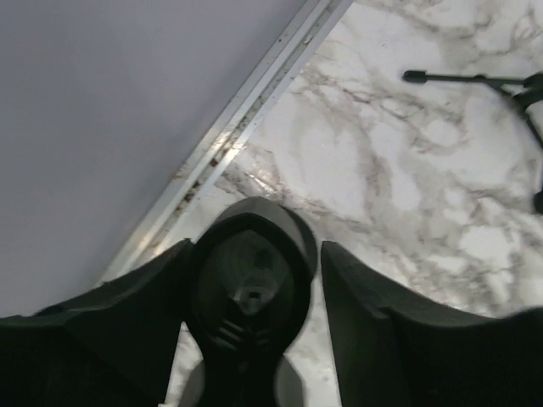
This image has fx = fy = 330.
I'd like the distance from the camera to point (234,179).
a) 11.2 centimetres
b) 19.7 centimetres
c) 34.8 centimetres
c
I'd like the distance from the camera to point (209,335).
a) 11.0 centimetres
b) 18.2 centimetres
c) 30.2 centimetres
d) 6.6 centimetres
a
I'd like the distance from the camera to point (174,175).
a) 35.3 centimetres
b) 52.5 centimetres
a
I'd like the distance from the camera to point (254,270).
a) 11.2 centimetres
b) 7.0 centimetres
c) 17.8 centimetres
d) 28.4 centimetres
a
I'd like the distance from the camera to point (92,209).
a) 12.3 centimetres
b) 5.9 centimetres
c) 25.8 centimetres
c
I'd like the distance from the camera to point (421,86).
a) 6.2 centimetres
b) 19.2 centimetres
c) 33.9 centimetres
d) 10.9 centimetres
c
